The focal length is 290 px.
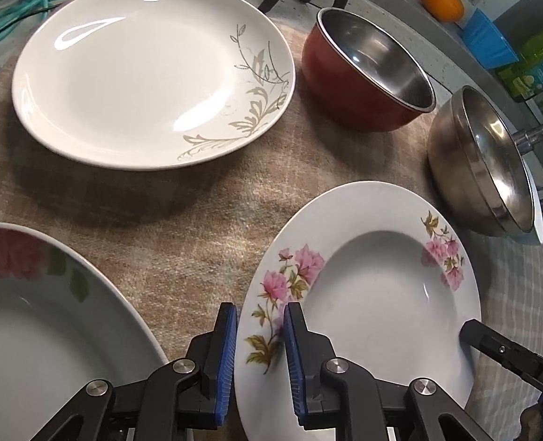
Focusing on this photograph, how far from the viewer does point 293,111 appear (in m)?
0.198

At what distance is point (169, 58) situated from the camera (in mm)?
174

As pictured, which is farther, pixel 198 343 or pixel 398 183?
pixel 398 183

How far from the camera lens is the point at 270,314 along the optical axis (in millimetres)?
124

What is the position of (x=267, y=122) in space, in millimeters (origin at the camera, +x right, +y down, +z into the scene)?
(-2, -53, 151)

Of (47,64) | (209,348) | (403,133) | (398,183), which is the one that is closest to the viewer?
(209,348)

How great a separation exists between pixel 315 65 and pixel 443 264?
0.545 ft

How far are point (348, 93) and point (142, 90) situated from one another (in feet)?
0.434

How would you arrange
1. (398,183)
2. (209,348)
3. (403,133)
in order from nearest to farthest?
(209,348)
(398,183)
(403,133)

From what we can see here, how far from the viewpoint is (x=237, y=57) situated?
0.617 ft

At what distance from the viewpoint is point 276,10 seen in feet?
0.949

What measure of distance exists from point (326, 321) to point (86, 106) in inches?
7.58

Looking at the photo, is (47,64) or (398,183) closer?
(47,64)

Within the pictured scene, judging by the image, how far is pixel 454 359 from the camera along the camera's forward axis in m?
0.168

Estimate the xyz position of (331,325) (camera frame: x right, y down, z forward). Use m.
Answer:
(0.034, 0.058, 0.152)

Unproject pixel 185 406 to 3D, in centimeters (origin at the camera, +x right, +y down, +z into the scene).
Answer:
(-2.3, 4.9, 6.3)

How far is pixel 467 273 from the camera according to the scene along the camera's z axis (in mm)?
188

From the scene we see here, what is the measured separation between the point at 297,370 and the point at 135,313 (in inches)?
2.54

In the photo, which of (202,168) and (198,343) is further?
(202,168)

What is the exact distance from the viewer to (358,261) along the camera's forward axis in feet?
0.538

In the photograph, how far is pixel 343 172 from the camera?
198 millimetres

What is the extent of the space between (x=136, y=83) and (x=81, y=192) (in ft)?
0.265

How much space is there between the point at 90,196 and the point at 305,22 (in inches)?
12.68
